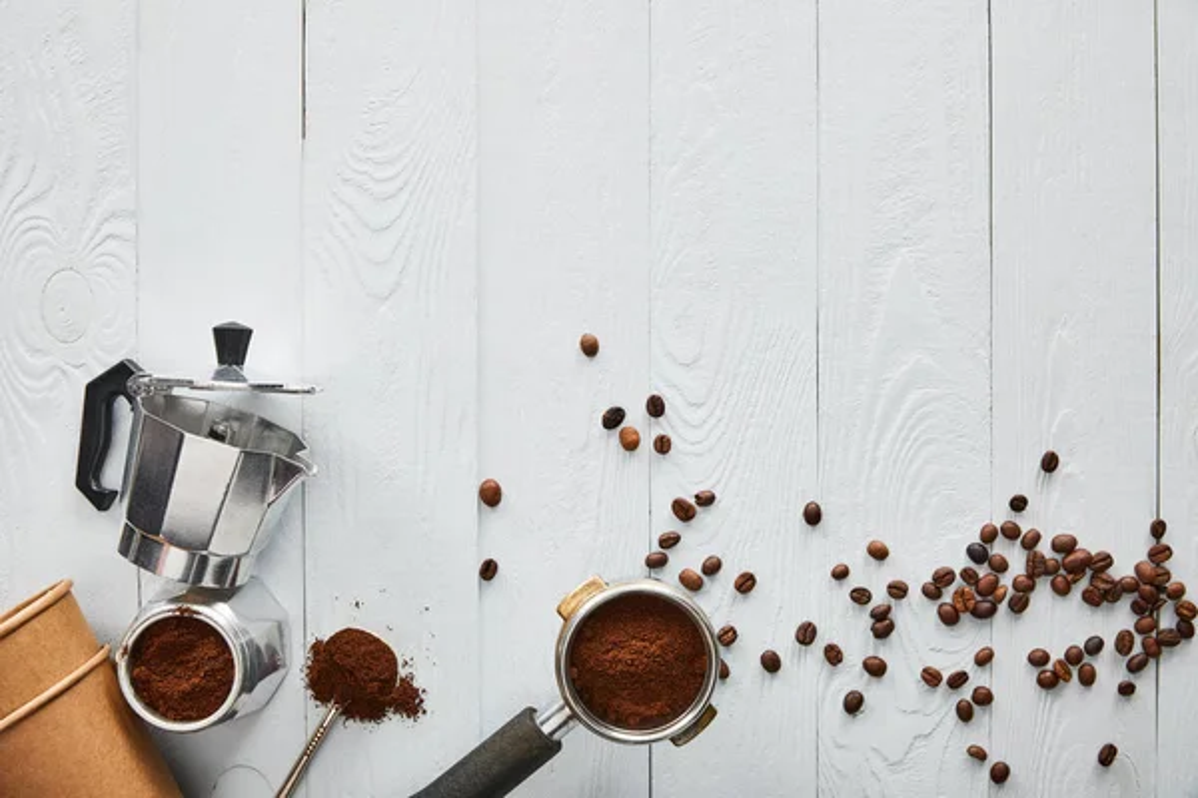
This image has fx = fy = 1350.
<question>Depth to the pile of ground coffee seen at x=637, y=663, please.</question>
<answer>0.542 meters</answer>
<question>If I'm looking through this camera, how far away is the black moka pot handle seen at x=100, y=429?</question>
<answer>0.592 meters</answer>
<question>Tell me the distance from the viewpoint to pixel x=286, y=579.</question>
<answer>0.605 meters</answer>
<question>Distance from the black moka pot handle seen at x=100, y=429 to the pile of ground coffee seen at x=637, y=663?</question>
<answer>0.256 meters</answer>
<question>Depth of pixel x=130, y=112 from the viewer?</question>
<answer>0.599 meters</answer>
